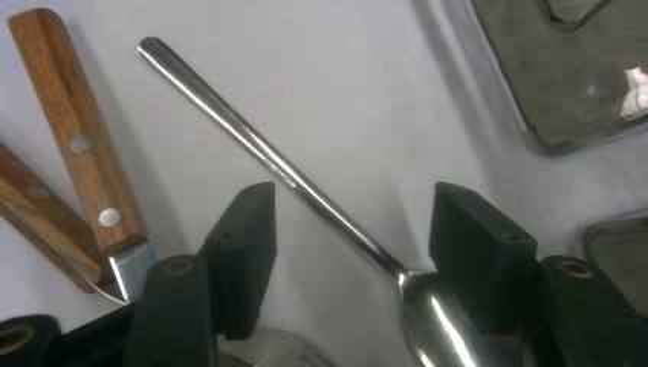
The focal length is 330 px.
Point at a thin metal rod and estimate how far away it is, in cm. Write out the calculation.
Pixel: (156, 51)
Opposite edges: (144, 40), (399, 278)
Span in the image = sqrt((399 - 144)^2 + (278 - 40)^2) = 349 px
True span: about 13.4 cm
Distance = focal length * true span / span in the image = 330 * 13.4 / 349 = 12.7 cm
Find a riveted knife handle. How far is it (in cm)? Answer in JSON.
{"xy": [46, 48], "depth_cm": 11.6}
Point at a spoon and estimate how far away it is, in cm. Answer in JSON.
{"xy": [447, 341], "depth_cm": 9.7}
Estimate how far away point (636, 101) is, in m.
0.093
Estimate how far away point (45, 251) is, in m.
0.102
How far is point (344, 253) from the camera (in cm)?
12.0
